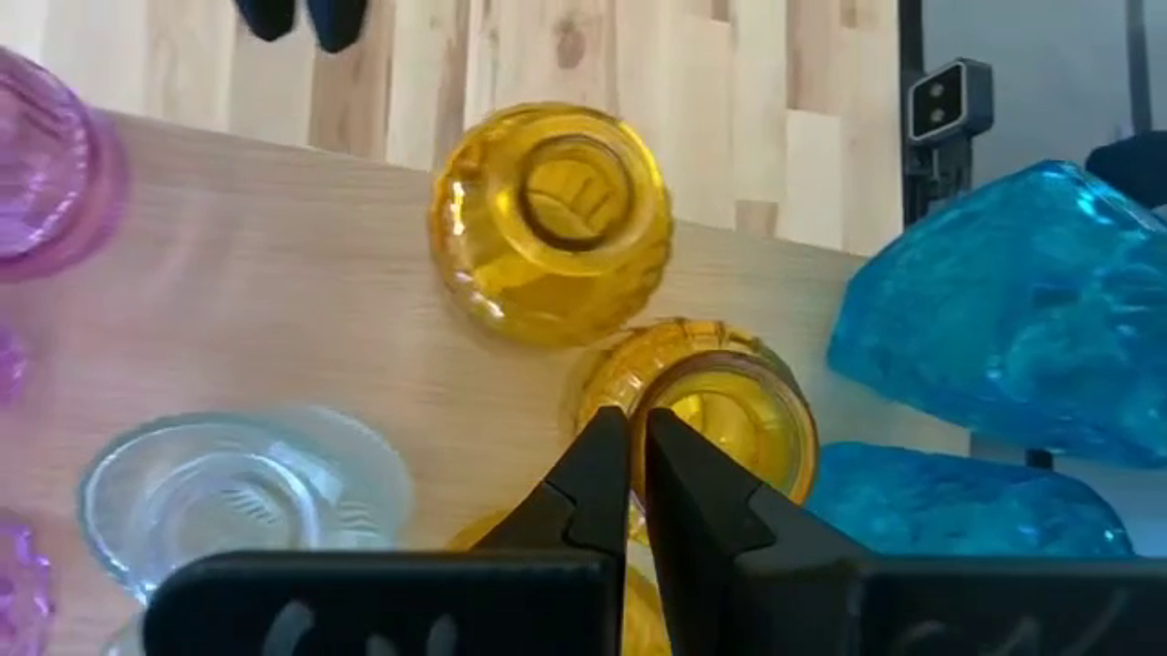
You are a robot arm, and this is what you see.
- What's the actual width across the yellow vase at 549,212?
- 53 mm
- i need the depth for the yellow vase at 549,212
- 122 mm
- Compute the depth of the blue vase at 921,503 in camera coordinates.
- 170 mm
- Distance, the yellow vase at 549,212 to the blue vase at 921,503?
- 137 mm
